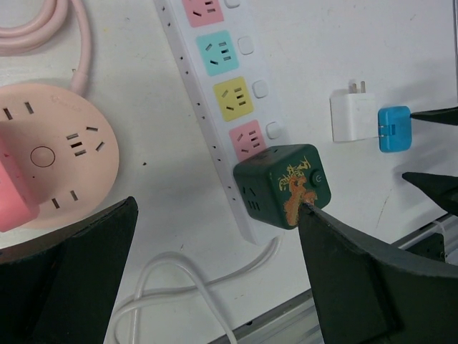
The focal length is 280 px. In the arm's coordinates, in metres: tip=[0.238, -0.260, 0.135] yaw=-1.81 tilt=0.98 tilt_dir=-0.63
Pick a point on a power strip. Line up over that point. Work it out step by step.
Power strip: at (227, 76)
Spot straight below the gripper: (156, 191)
Error right in the picture ≈ 0.054 m
Error up in the picture ≈ 0.105 m
Picture right, in the arm's axes = (cos(yaw), sin(yaw)) = (cos(-1.81), sin(-1.81)) = (-0.237, -0.972)
Picture up, in the arm's axes = (-sin(yaw), cos(yaw)) = (0.972, -0.237)
Move = error right * picture right + error up * picture up = 0.054 * (-0.237, -0.972) + 0.105 * (0.972, -0.237) = (0.089, -0.077) m
Goal = tip + move = (0.238, -0.260) + (0.089, -0.077) = (0.327, -0.337) m
Length of the move = sqrt(0.089^2 + (-0.077)^2) = 0.118 m
Lined up already (within 0.02 m)? 0.118 >= 0.02, so no
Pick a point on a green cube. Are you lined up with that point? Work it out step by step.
Green cube: at (283, 185)
Spot straight below the gripper: (156, 191)
Error right in the picture ≈ 0.073 m
Error up in the picture ≈ 0.010 m
Picture right, in the arm's axes = (cos(yaw), sin(yaw)) = (cos(-1.81), sin(-1.81)) = (-0.237, -0.972)
Picture up, in the arm's axes = (-sin(yaw), cos(yaw)) = (0.972, -0.237)
Move = error right * picture right + error up * picture up = 0.073 * (-0.237, -0.972) + 0.010 * (0.972, -0.237) = (-0.008, -0.073) m
Goal = tip + move = (0.238, -0.260) + (-0.008, -0.073) = (0.230, -0.333) m
Length of the move = sqrt((-0.008)^2 + (-0.073)^2) = 0.073 m
Lined up (within 0.02 m)? 0.073 >= 0.02, so no
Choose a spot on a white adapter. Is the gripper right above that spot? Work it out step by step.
White adapter: at (352, 115)
Spot straight below the gripper: (156, 191)
Error right in the picture ≈ 0.222 m
Error up in the picture ≈ 0.088 m
Picture right, in the arm's axes = (cos(yaw), sin(yaw)) = (cos(-1.81), sin(-1.81)) = (-0.237, -0.972)
Picture up, in the arm's axes = (-sin(yaw), cos(yaw)) = (0.972, -0.237)
Move = error right * picture right + error up * picture up = 0.222 * (-0.237, -0.972) + 0.088 * (0.972, -0.237) = (0.033, -0.237) m
Goal = tip + move = (0.238, -0.260) + (0.033, -0.237) = (0.271, -0.497) m
Length of the move = sqrt(0.033^2 + (-0.237)^2) = 0.239 m
Lined up (within 0.02 m)? 0.239 >= 0.02, so no
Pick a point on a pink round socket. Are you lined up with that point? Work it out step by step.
Pink round socket: at (54, 150)
Spot straight below the gripper: (156, 191)
Error right in the picture ≈ -0.080 m
Error up in the picture ≈ 0.032 m
Picture right, in the arm's axes = (cos(yaw), sin(yaw)) = (cos(-1.81), sin(-1.81)) = (-0.237, -0.972)
Picture up, in the arm's axes = (-sin(yaw), cos(yaw)) = (0.972, -0.237)
Move = error right * picture right + error up * picture up = -0.080 * (-0.237, -0.972) + 0.032 * (0.972, -0.237) = (0.050, 0.070) m
Goal = tip + move = (0.238, -0.260) + (0.050, 0.070) = (0.288, -0.190) m
Length of the move = sqrt(0.050^2 + 0.070^2) = 0.086 m
Lined up (within 0.02 m)? 0.086 >= 0.02, so no
